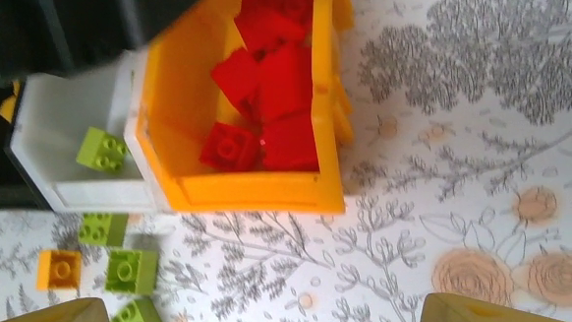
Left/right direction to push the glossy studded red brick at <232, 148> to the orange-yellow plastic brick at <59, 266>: left.
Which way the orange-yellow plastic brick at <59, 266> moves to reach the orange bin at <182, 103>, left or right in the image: right.
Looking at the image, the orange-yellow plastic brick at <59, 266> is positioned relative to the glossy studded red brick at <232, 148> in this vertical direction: down.
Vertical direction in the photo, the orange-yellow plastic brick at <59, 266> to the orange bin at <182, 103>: up.
